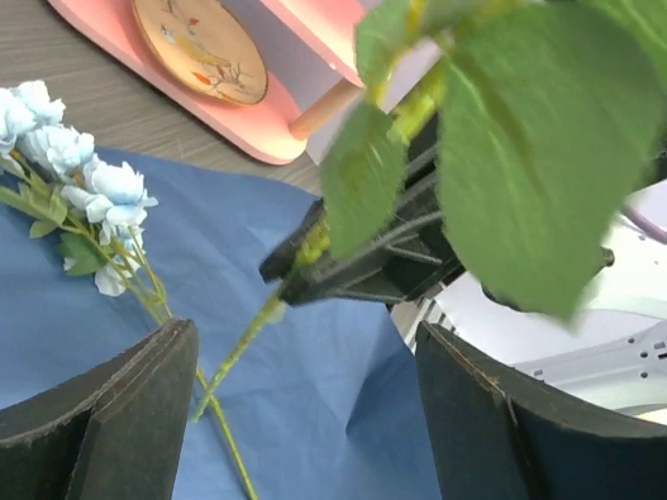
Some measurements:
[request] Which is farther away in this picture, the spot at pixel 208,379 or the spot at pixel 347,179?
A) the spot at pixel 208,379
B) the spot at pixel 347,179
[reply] A
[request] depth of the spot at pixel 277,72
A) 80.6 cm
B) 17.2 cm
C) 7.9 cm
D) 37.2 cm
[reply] A
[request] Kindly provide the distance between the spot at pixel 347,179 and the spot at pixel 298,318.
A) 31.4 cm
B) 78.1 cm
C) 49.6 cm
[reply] C
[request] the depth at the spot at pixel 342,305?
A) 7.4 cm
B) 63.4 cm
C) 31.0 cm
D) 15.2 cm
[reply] B
